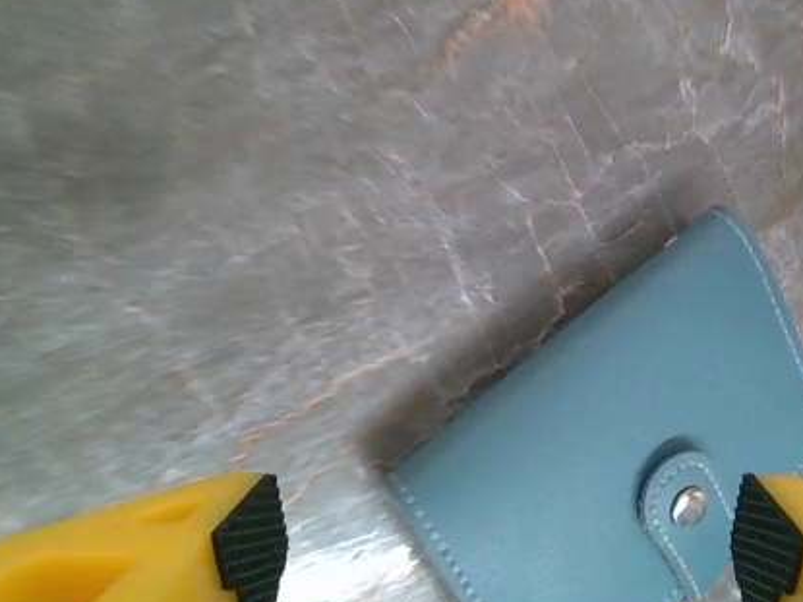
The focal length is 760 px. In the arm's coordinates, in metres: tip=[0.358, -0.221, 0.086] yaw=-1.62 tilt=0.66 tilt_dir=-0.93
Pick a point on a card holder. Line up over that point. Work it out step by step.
Card holder: at (569, 506)
Going straight down, the gripper lands at: (329, 383)
Offset right in the picture ≈ 0.046 m
Offset up in the picture ≈ -0.029 m
Picture right, in the arm's axes = (cos(yaw), sin(yaw)) = (cos(-1.62), sin(-1.62)) = (-0.049, -0.999)
Picture up, in the arm's axes = (-sin(yaw), cos(yaw)) = (0.999, -0.049)
Move = offset right · picture right + offset up · picture up = 0.046 · (-0.049, -0.999) + (-0.029) · (0.999, -0.049) = (-0.031, -0.045) m
Goal = tip + move = (0.358, -0.221) + (-0.031, -0.045) = (0.327, -0.266) m
Length of the move = √((-0.031)² + (-0.045)²) = 0.055 m
Already lined up (within 0.02 m)? 0.055 ≥ 0.02, so no
